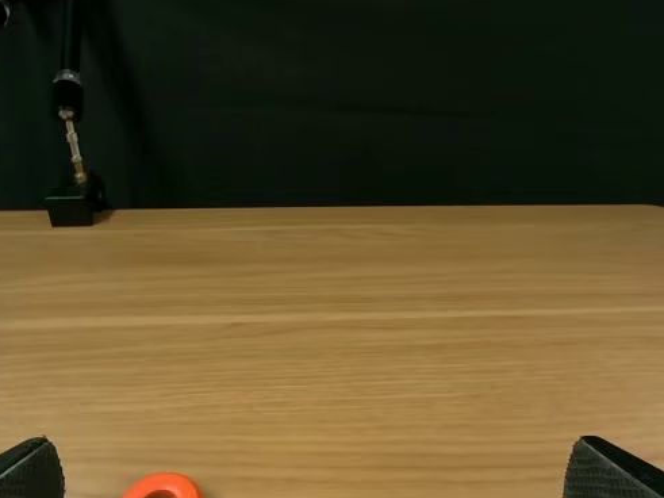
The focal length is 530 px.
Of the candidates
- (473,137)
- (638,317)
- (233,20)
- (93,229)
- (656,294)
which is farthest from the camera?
(473,137)

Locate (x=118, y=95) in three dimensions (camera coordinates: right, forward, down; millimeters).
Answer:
(-270, 659, -194)

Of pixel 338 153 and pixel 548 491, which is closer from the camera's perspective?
pixel 548 491

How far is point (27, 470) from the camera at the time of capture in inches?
3.20

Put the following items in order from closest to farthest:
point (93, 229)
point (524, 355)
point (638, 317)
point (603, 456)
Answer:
point (603, 456)
point (524, 355)
point (638, 317)
point (93, 229)

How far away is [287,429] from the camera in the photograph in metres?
0.31

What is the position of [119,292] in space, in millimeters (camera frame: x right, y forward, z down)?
(-185, 448, 38)

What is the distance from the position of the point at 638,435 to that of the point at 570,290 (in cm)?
17.2

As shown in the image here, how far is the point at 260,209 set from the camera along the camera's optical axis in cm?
62.0

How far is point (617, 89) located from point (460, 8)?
22.2 centimetres

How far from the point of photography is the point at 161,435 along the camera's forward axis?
0.30 metres

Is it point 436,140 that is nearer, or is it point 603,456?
point 603,456

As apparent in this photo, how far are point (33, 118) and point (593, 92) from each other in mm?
706

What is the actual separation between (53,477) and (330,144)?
2.049 feet

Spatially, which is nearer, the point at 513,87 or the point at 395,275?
the point at 395,275

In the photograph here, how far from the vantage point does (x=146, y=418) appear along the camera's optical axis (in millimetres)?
317

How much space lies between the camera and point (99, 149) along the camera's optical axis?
68.5cm

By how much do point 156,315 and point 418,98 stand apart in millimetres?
427

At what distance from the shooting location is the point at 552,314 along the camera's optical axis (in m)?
0.43

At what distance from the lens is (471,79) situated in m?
0.66

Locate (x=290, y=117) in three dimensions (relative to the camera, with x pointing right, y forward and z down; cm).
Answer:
(-5.4, 67.3, -16.7)

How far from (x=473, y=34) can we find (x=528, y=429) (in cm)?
48.6

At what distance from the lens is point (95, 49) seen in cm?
63.7
